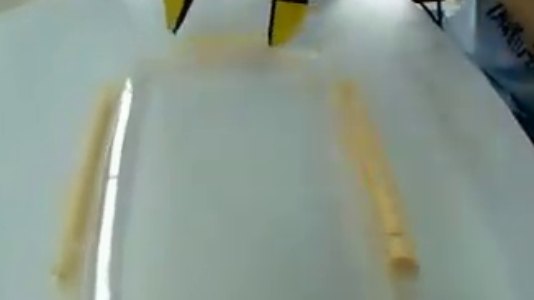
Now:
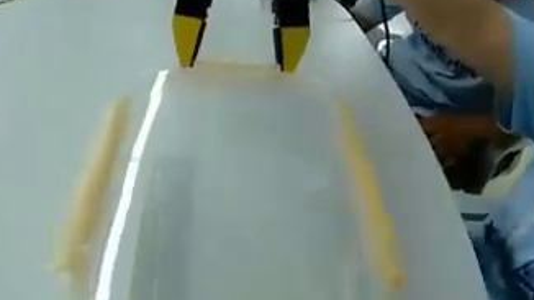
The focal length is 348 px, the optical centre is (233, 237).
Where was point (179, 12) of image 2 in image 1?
moved
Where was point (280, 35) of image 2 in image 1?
moved
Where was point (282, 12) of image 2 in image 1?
moved
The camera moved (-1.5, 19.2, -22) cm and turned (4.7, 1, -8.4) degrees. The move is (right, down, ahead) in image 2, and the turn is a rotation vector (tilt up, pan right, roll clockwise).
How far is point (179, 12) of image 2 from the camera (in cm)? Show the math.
Same point in image 1: it moved, so can't triangulate
Estimated depth ~ 19.3 cm
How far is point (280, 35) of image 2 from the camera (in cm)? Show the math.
Same point in image 1: it moved, so can't triangulate
Estimated depth ~ 20.5 cm
